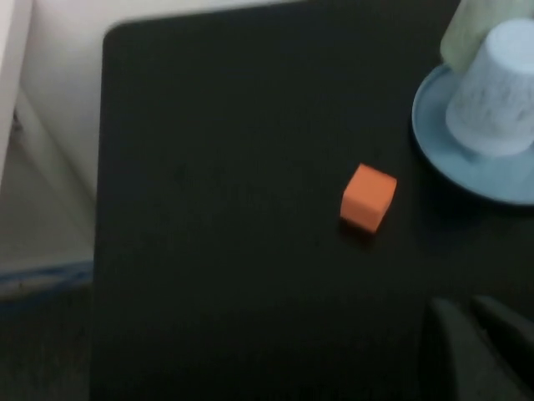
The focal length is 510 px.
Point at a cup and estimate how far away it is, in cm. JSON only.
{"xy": [490, 110], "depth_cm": 39.4}
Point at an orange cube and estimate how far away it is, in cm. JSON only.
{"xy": [368, 195], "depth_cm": 42.1}
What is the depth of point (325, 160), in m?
0.476
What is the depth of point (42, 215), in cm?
83.0
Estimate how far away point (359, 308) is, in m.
0.402
